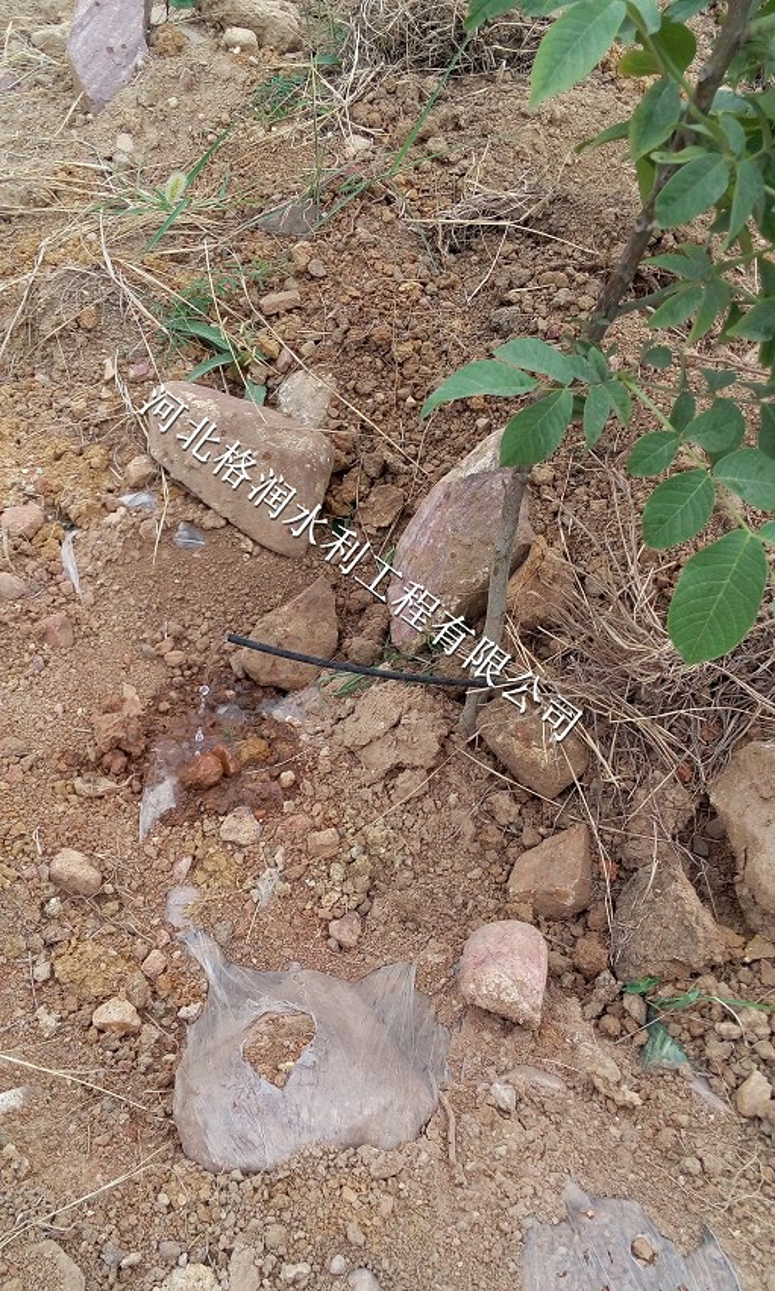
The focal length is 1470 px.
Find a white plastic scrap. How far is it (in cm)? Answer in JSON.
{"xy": [326, 1077], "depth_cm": 95.5}
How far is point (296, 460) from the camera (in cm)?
123.6
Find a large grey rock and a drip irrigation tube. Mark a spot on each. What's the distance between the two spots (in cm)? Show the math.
Large grey rock: pixel (457, 537), depth ≈ 114.0 cm
Drip irrigation tube: pixel (357, 666), depth ≈ 114.6 cm
Gap across the image ≈ 12.7 cm
Depth gap = 114.6 - 114.0 = 0.6 cm
Distance = √(gap across the image² + depth gap²) = √(12.7² + 0.6²) = 12.7 cm
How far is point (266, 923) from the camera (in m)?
1.03
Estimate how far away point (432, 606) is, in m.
1.15
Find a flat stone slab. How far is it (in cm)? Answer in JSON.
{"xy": [241, 461], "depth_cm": 123.4}
